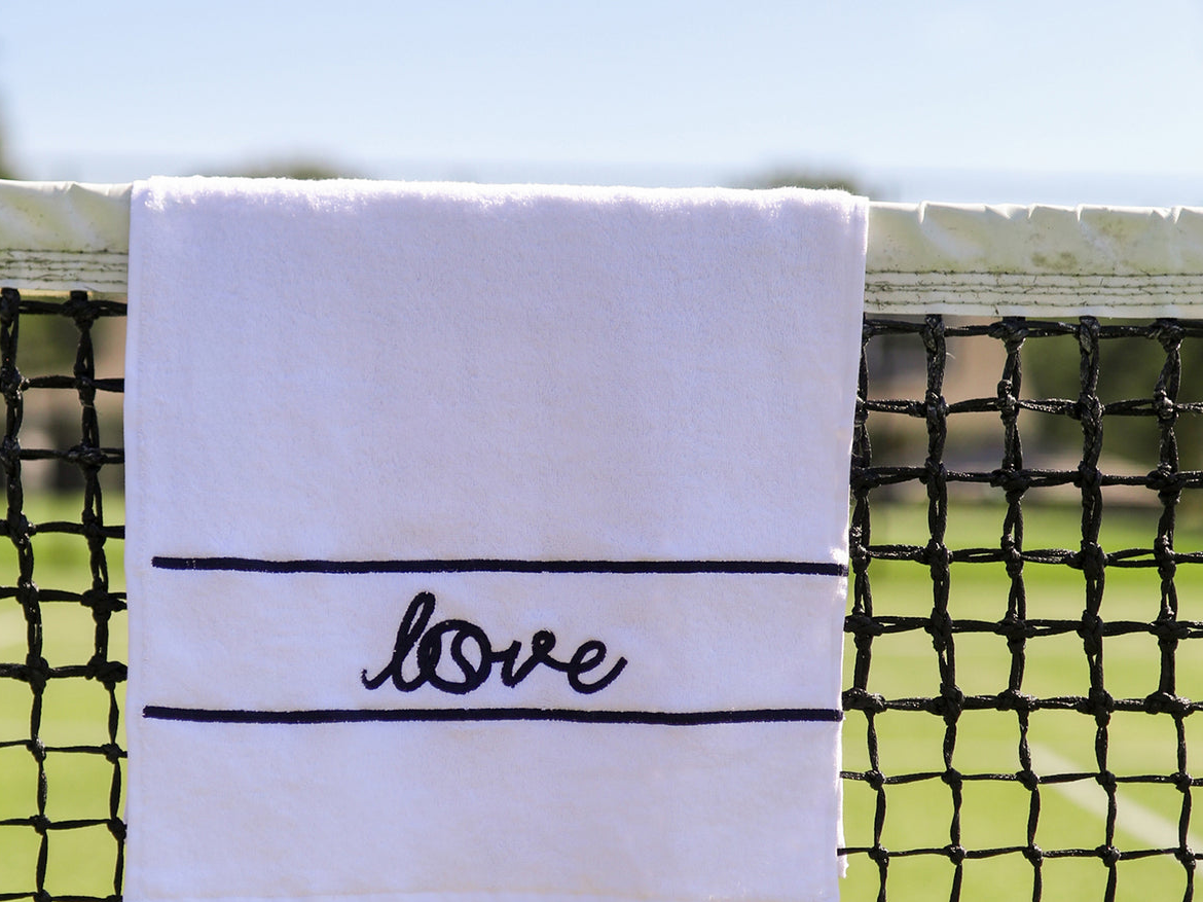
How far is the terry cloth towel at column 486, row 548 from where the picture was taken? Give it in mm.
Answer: 1222
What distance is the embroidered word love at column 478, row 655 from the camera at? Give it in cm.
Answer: 122.7
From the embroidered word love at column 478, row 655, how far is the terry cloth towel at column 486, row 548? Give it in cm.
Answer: 6.1
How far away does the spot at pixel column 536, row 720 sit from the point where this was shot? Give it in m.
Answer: 1.230
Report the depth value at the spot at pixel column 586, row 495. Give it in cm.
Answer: 121.7
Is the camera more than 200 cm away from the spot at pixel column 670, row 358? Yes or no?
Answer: No.
